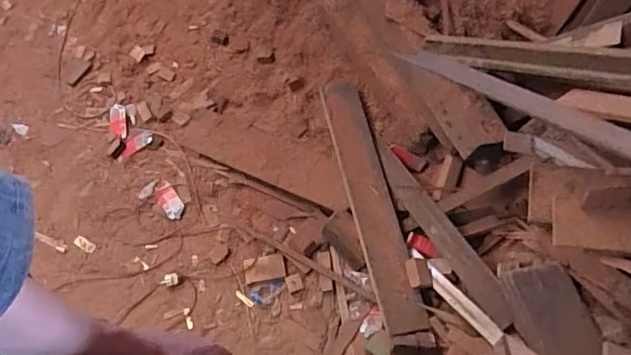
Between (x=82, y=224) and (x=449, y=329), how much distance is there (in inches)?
43.76

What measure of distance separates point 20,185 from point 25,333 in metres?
0.123

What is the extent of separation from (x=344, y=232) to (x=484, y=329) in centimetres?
44.9

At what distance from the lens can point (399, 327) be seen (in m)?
1.353

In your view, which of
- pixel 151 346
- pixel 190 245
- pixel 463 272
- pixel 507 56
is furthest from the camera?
pixel 190 245

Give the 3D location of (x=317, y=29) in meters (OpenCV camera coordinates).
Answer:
(0.004, -0.517, 1.787)

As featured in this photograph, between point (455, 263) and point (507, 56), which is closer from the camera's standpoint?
point (507, 56)

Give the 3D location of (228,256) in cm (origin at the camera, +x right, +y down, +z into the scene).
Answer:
(-26.0, 23.5, 150.5)

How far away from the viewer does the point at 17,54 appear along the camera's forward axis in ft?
5.858

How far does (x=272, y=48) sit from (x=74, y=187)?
82.5 cm

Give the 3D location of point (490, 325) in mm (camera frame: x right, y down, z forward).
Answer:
(408, 346, 1237)

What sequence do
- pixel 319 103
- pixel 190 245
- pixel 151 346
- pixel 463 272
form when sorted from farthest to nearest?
1. pixel 319 103
2. pixel 190 245
3. pixel 463 272
4. pixel 151 346

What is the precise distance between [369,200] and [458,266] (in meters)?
0.303

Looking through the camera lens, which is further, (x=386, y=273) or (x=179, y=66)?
(x=179, y=66)

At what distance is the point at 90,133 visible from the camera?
5.522 ft

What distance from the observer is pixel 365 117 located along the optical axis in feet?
5.371

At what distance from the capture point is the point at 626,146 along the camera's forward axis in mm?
720

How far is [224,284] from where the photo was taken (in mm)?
1464

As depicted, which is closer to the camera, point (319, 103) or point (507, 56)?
point (507, 56)

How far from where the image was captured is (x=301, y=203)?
1553 mm

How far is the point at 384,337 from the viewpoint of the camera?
4.447ft

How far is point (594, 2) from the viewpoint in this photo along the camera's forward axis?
155.1 centimetres

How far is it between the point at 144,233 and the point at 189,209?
157 mm
